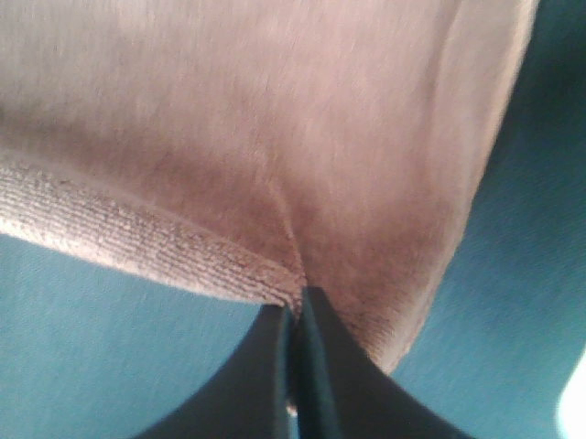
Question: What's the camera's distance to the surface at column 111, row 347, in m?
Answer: Approximately 0.27 m.

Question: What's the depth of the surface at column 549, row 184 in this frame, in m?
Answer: I'd say 0.21 m.

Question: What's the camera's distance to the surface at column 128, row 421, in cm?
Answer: Its depth is about 28 cm.

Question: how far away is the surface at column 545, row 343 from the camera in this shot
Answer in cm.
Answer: About 22 cm.

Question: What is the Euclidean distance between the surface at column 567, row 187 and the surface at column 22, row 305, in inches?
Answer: Around 11 in, point to point.

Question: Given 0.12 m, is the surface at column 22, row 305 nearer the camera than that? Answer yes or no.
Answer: No

